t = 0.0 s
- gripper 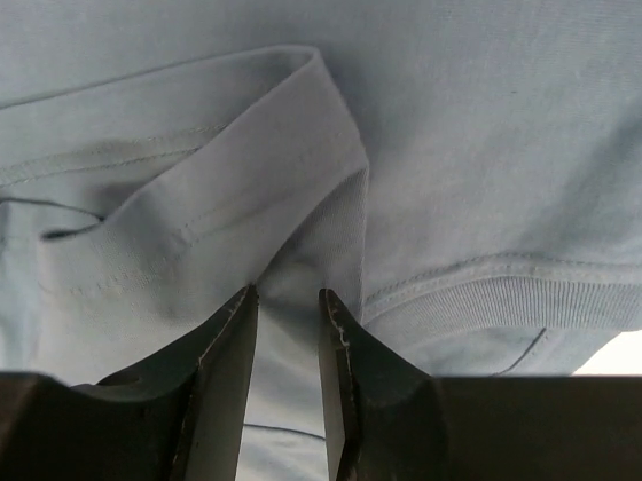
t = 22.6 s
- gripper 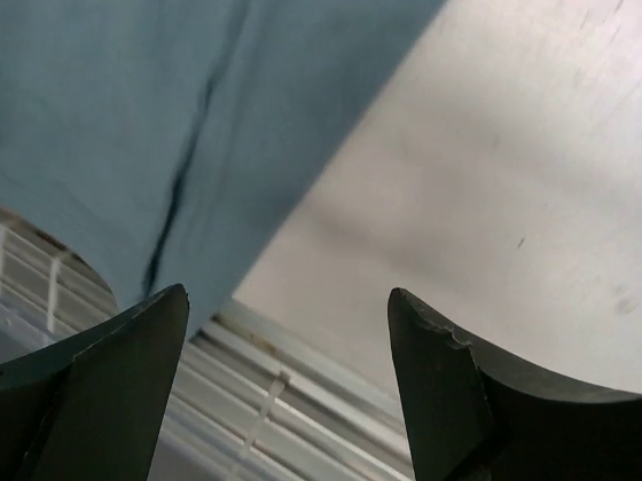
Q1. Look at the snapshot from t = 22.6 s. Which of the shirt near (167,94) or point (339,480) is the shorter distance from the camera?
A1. The shirt near (167,94)

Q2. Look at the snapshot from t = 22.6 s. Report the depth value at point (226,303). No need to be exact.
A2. 0.26m

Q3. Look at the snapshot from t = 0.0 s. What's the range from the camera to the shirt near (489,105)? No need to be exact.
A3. 0.12m

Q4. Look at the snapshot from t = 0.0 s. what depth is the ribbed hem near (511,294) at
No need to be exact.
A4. 0.16m

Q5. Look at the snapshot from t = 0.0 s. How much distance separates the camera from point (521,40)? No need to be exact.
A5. 0.11m

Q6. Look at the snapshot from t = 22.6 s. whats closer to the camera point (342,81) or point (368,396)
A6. Point (342,81)

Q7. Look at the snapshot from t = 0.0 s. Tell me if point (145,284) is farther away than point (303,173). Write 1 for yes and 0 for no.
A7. 1

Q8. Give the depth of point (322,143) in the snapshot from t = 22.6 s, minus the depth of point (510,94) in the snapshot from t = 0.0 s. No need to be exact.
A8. 0.09m

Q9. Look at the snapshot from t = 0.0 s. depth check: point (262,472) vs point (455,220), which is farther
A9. Point (262,472)

